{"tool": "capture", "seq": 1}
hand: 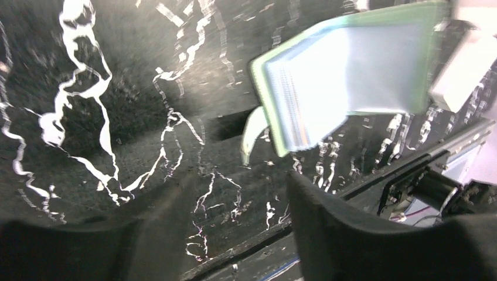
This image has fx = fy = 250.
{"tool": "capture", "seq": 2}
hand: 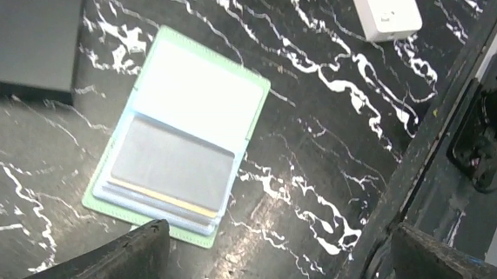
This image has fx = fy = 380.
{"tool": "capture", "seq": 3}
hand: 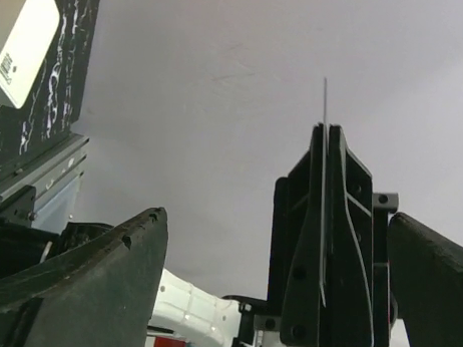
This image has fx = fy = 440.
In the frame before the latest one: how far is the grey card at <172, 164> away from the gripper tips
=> 17.1 cm.
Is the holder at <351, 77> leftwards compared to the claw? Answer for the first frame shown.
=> No
